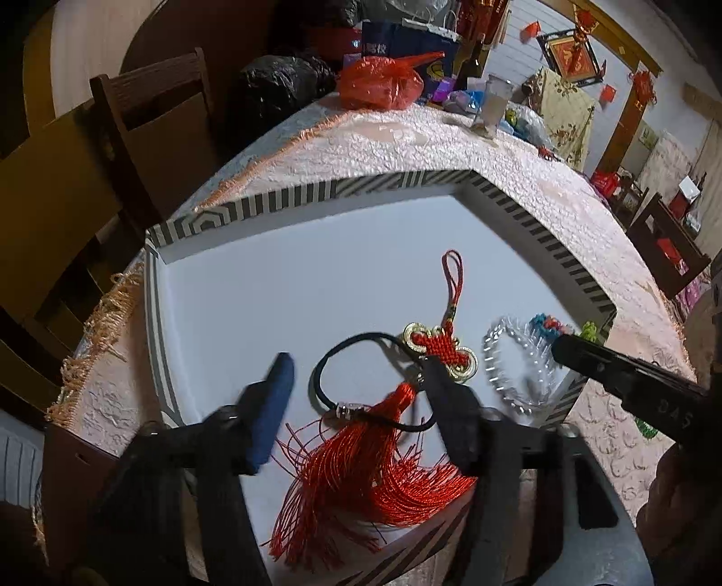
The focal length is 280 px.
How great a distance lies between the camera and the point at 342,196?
225 mm

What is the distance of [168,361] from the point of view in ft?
0.380

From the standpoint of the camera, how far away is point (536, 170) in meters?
0.501

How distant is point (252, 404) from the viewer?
0.084 metres

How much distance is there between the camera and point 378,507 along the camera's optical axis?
0.334 ft

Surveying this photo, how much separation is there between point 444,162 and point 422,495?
0.418 metres

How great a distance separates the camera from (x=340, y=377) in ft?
0.486

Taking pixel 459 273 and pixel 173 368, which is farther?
pixel 459 273

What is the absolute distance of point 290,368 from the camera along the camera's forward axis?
116mm

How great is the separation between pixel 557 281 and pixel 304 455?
0.272 m

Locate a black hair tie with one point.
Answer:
(333, 374)

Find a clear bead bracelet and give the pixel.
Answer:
(501, 360)

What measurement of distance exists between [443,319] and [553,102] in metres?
3.107

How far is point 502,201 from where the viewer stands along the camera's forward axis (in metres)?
0.265

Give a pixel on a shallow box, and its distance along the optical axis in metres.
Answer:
(288, 197), 0.198 metres

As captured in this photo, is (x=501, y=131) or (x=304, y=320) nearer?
(x=304, y=320)

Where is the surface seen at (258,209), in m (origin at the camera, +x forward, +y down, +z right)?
(0.190, -0.063, -0.073)

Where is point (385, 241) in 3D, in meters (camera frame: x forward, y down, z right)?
(0.224, -0.044, 0.024)

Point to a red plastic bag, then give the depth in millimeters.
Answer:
(383,81), 490 millimeters

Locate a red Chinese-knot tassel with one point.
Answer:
(440,347)

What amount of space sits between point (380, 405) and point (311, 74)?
3.052 feet

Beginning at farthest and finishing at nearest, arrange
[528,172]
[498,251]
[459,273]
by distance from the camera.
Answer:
[528,172] > [498,251] > [459,273]
